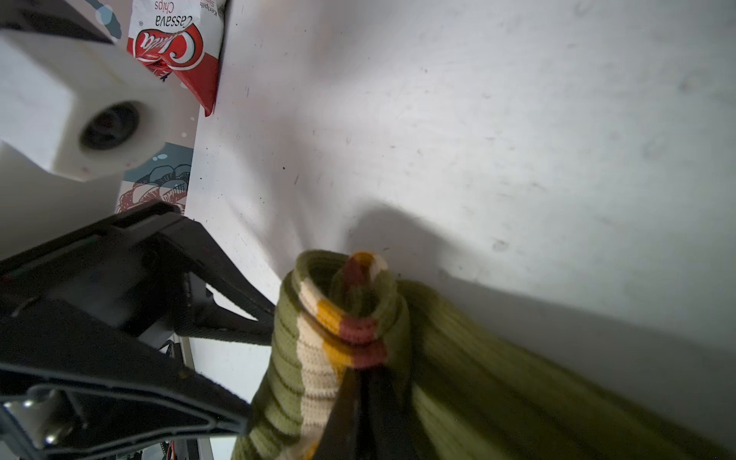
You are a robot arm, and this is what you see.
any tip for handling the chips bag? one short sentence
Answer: Grip it lightly by an edge so the chips don't get crushed.
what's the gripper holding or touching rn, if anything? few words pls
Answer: green ribbed knit fabric
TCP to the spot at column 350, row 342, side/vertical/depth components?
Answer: Left: 0.2 inches / up: 0.9 inches / back: 0.2 inches
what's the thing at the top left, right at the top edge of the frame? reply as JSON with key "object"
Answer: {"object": "bag of cassava chips"}
